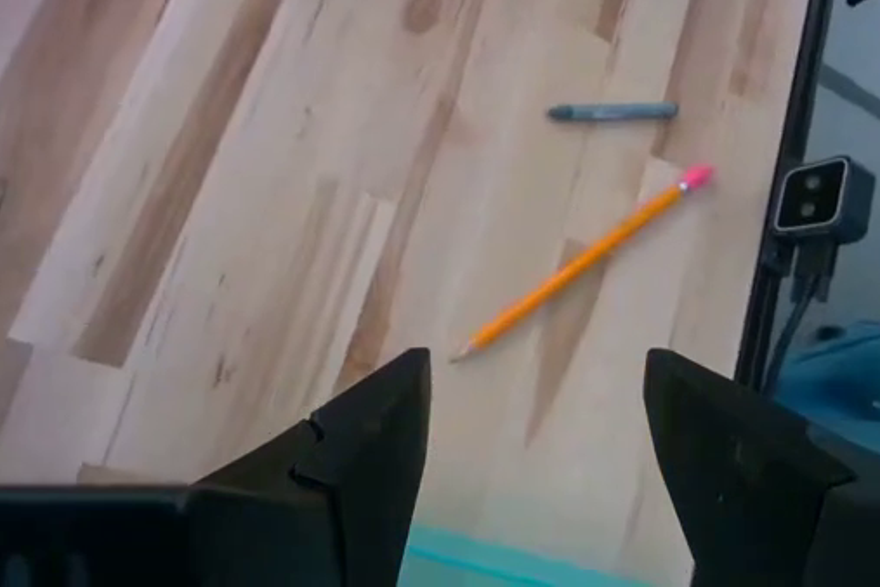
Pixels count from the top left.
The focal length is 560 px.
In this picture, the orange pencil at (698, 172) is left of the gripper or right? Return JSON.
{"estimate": "right"}
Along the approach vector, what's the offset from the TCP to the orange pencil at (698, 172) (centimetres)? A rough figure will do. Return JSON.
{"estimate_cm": 25}
